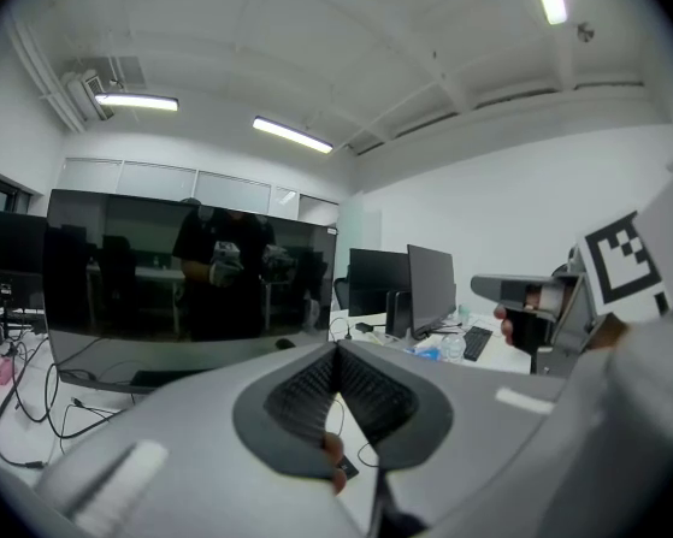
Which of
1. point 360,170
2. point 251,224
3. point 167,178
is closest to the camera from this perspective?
point 251,224

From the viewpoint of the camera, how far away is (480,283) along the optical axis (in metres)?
0.16

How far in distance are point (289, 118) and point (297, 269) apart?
3.48 m

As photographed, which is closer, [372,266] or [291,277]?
[291,277]

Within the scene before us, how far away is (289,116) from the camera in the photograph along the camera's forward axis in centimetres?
245.8

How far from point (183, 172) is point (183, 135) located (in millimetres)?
606

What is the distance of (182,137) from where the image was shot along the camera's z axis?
1747 millimetres

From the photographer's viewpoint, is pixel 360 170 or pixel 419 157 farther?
pixel 360 170

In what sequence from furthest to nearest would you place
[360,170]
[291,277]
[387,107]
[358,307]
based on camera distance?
[360,170]
[387,107]
[358,307]
[291,277]

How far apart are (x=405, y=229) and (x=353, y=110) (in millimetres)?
2064

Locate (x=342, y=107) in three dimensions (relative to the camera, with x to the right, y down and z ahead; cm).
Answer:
(11.0, -240.5, 212.1)

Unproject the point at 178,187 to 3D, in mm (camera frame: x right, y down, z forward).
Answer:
(-2237, -1128, 1905)

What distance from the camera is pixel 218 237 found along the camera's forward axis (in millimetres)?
281

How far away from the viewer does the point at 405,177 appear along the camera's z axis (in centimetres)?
264.1

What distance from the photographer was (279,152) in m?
2.67

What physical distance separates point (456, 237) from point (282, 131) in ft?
8.68

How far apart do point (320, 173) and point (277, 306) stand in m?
3.40

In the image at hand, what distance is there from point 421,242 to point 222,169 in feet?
10.30

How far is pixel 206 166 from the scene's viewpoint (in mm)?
2056

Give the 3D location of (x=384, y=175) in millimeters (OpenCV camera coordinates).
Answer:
(893, -1706, 3005)

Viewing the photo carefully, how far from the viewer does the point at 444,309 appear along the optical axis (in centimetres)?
93.8

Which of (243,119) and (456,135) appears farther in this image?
(243,119)

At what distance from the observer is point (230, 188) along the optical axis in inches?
92.25
